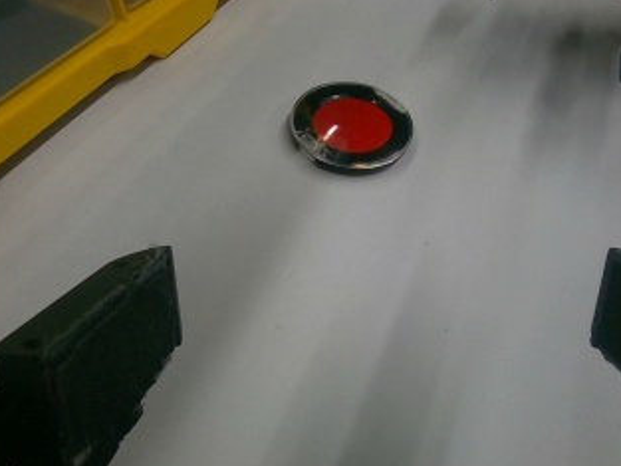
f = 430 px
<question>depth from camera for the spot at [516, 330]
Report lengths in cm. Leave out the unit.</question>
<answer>16.8</answer>
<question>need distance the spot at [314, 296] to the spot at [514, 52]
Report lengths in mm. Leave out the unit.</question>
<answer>223</answer>
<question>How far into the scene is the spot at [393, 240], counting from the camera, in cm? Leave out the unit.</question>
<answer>19.0</answer>
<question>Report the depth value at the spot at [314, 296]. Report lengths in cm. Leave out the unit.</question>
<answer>17.4</answer>
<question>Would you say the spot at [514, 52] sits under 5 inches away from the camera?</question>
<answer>no</answer>
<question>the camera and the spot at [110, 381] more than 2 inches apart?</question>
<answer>yes</answer>
